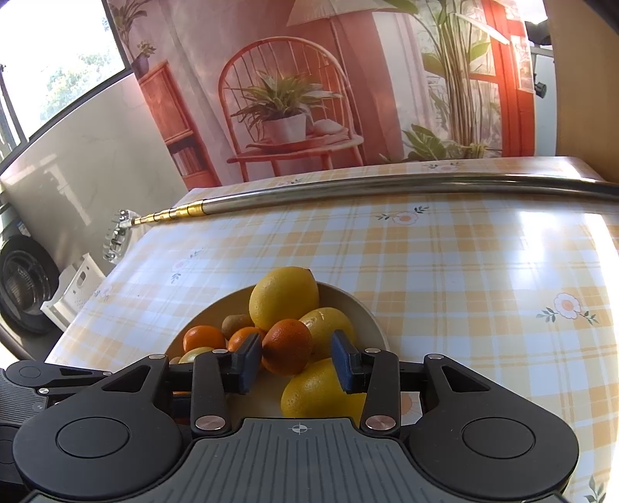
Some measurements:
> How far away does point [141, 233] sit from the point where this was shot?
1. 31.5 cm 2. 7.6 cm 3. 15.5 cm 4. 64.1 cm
4.
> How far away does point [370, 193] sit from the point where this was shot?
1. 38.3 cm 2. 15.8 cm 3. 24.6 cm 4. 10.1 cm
1.
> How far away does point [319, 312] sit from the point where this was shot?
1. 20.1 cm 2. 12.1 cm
1.
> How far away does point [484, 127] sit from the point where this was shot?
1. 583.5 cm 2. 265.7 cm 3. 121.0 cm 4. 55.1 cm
4.
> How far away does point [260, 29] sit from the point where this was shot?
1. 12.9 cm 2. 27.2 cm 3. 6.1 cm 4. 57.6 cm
4.
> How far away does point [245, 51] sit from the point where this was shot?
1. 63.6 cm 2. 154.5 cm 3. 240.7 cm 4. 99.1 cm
1.
